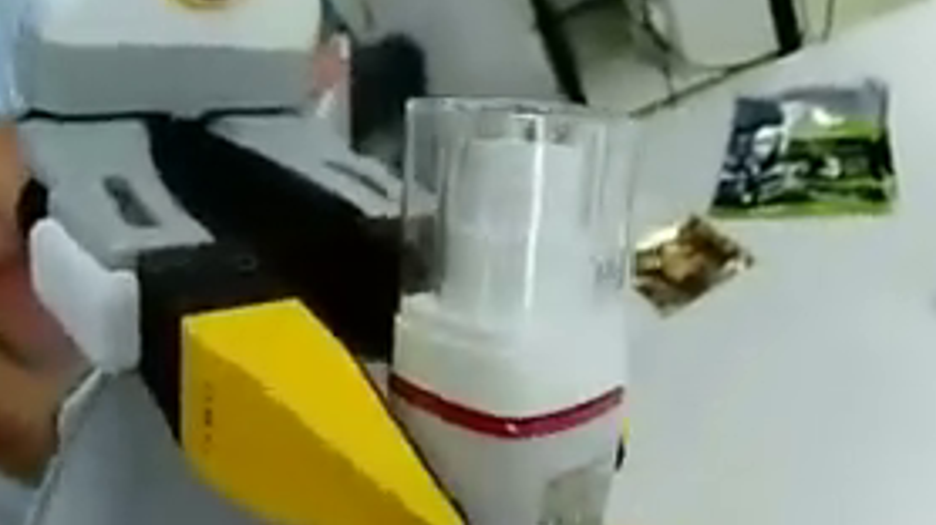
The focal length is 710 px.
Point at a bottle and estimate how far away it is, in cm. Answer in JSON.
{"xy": [513, 318], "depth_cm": 8.7}
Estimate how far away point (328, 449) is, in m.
0.086
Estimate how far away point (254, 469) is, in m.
0.093
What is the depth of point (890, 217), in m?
0.354
